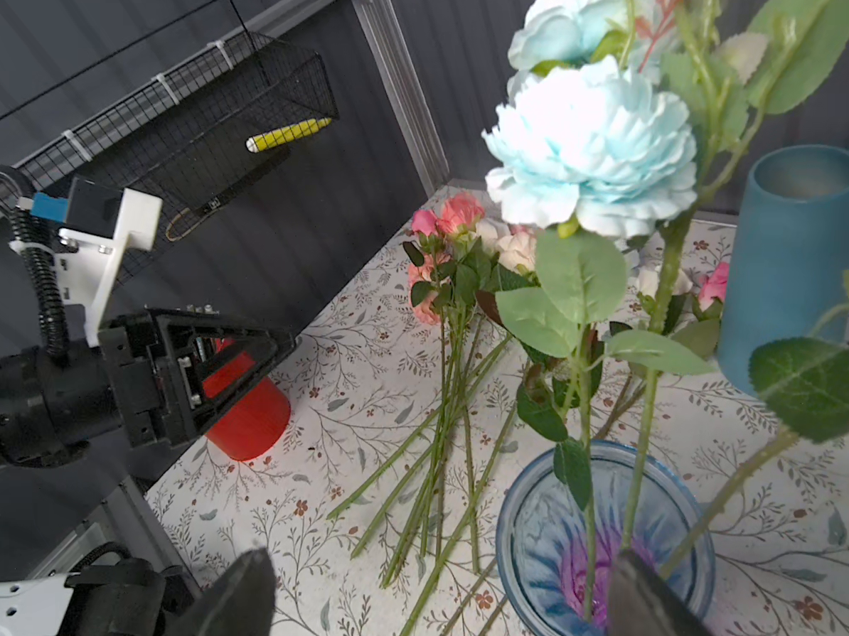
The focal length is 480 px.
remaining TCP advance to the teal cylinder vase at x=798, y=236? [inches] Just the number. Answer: 10.4
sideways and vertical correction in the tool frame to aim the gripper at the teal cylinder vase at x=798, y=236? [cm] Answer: right: 26.5 / down: 2.7
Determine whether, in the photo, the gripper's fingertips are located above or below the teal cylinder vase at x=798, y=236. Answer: below
